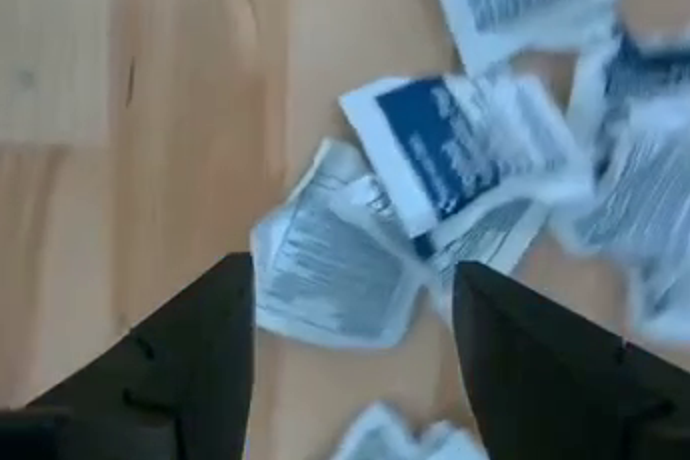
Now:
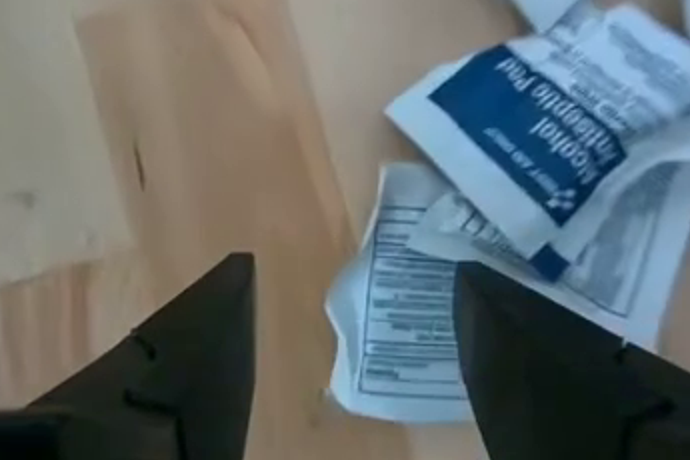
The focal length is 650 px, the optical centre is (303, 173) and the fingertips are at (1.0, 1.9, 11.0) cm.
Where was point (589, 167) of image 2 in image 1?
[472, 186]
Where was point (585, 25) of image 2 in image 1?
[501, 81]
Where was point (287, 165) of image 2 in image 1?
[251, 116]
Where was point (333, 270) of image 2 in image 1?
[263, 210]
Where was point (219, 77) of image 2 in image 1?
[217, 29]
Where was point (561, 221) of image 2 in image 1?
[441, 219]
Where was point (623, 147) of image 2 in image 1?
[499, 178]
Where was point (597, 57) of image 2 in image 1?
[502, 108]
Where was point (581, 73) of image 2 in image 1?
[488, 117]
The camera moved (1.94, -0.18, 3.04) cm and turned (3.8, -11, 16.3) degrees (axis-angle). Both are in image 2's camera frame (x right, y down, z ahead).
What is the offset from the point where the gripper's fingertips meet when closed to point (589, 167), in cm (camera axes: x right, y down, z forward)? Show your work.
In image 1: (472, 186)
Lens distortion: small
With the camera's turn undone = (472, 186) rotated by (-3.8, 11, -16.3) degrees = (616, 161)
Shift in x = 616 - 589 = 27 px
Pixels from centre = 616 - 303 = 313 px
Depth = (focal length · move right - pixels from centre · move ahead) / shift = (650 · 1.94 - 313 · 3.04) / 27 = (1261 - 951.52) / 27 = 309.48 / 27 = 11.5 cm
Right of the camera = (x - centre x) · depth / focal length = (589 - 303) · 11.5 / 650 = 5.1 cm
Down from the camera = (y - centre y) · depth / focal length = (167 - 173) · 11.5 / 650 = -0.1 cm
Offset = (right, down, depth) - fingertips = (5.1, -0.1, 11.5) - (1.0, 1.9, 11.0) = (4.1, -2.0, 0.5) cm
Would closing now pinch that exact spot? maybe
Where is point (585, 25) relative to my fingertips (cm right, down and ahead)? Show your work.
In image 1: (501, 81)
Lens distortion: small
With the camera's turn undone = (501, 81) rotated by (-3.8, 11, -16.3) degrees = (612, 45)
Shift in x = 612 - 585 = 27 px
Pixels from centre = 612 - 303 = 309 px
Depth = (focal length · move right - pixels from centre · move ahead) / shift = (650 · 1.94 - 309 · 3.04) / 27 = (1261 - 939.36) / 27 = 321.64 / 27 = 11.9 cm
Right of the camera = (x - centre x) · depth / focal length = (585 - 303) · 11.9 / 650 = 5.2 cm
Down from the camera = (y - centre y) · depth / focal length = (25 - 173) · 11.9 / 650 = -2.7 cm
Offset = (right, down, depth) - fingertips = (5.2, -2.7, 11.9) - (1.0, 1.9, 11.0) = (4.2, -4.6, 0.9) cm
Would closing now pinch that exact spot? no
